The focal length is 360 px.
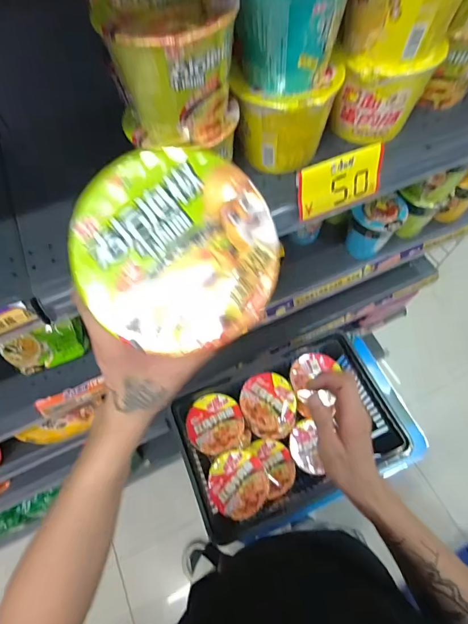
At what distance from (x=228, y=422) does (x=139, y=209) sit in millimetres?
695

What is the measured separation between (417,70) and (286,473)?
2.734 feet

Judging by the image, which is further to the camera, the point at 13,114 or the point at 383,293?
the point at 383,293

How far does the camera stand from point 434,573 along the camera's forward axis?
372 mm

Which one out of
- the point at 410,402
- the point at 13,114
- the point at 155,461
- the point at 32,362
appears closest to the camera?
the point at 13,114

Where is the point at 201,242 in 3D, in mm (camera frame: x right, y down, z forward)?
(-21, -46, 237)

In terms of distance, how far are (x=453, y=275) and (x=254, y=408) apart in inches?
71.09

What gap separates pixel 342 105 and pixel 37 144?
0.481m

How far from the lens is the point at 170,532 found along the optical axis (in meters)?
1.348

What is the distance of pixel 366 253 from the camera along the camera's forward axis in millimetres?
768

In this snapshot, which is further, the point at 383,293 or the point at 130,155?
the point at 383,293

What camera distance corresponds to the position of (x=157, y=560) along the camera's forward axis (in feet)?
4.304

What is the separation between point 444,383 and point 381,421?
1.692 m

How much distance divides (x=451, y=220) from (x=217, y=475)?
2.575 ft

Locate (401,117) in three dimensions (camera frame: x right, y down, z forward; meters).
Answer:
(0.237, -0.275, 0.506)

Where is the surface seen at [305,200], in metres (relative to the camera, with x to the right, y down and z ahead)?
(0.096, -0.150, 0.481)

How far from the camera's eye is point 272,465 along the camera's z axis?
89.5 centimetres

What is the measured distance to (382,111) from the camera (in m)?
0.481

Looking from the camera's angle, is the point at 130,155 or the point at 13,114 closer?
the point at 130,155

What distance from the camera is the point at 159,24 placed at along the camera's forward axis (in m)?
0.309

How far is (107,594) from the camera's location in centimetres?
128.0

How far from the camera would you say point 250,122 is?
447mm

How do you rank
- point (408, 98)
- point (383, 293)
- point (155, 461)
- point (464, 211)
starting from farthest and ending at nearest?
point (155, 461) → point (383, 293) → point (464, 211) → point (408, 98)
